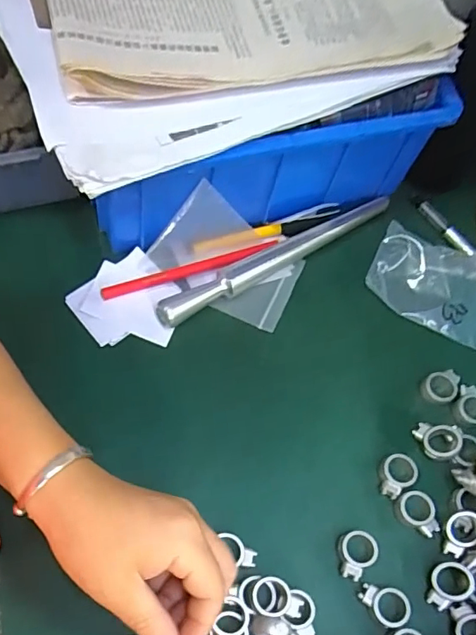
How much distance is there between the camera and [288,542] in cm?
30.6

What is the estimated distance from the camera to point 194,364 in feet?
1.249

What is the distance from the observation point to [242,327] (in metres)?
0.406

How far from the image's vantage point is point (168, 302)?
1.264 ft

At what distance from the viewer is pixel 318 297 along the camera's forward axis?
0.436 m

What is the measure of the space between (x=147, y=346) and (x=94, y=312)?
5.0 cm

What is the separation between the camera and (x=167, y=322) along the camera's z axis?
1.263 ft

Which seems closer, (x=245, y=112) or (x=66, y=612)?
(x=66, y=612)

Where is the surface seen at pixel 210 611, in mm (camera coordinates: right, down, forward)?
(-13, 153, 213)

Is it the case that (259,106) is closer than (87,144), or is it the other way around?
(87,144)

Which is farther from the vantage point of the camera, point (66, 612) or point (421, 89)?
point (421, 89)

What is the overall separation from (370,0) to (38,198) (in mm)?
291

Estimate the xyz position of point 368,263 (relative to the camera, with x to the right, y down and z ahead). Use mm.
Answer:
(107, -32, 460)

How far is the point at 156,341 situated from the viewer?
1.254 ft

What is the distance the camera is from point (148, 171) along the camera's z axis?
356 millimetres

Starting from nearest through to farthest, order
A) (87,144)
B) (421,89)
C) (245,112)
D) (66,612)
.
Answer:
(66,612) → (87,144) → (245,112) → (421,89)

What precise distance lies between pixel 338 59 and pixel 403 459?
29.0cm

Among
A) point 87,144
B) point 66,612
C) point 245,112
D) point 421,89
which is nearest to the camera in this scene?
point 66,612

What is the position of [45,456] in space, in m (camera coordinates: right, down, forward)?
(-0.101, 0.073, 0.226)

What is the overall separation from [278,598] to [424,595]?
106mm

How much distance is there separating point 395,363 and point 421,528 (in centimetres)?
13.7

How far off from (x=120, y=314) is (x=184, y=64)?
174 mm

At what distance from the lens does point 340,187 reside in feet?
1.538
